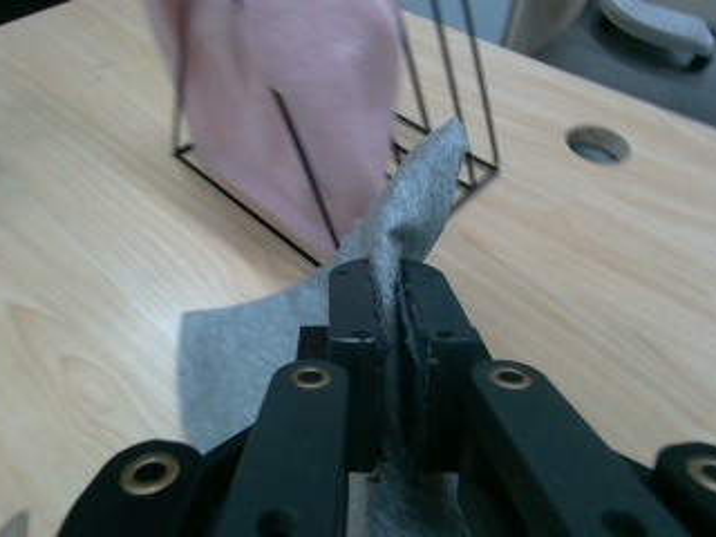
i need the depth for the pink hat at [283, 101] Somewhere near 236 mm.
i need the depth for the spot at pixel [641, 139] Somewhere near 399 mm.
i need the depth for the spot at pixel [25, 513] Somewhere near 215 mm.
